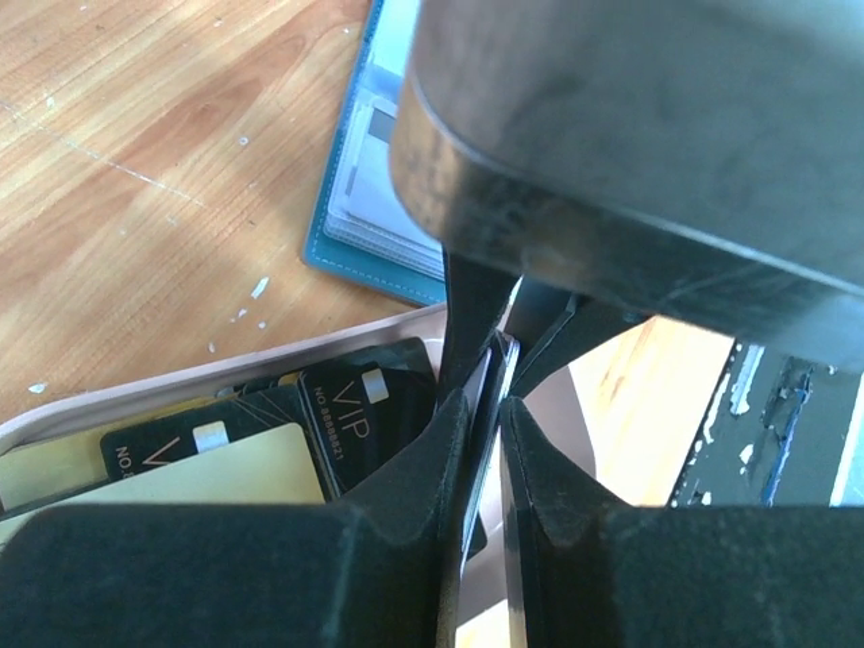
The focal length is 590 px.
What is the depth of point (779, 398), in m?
0.358
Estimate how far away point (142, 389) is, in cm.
14.4
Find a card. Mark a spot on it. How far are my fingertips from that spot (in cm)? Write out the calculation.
Where the fingertips would meet: pixel (488, 402), depth ≈ 14.9 cm
Card: pixel (153, 444), depth ≈ 16.0 cm
Ahead = object depth - fingertip depth = 16.0 - 14.9 = 1.1 cm
Right of the fingertips ≈ -9.3 cm
Down from the fingertips ≈ 1.3 cm
Straight-line distance = sqrt(ahead^2 + right^2 + down^2) = sqrt(1.1^2 + (-9.3)^2 + 1.3^2) = 9.5 cm
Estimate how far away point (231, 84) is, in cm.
21.0
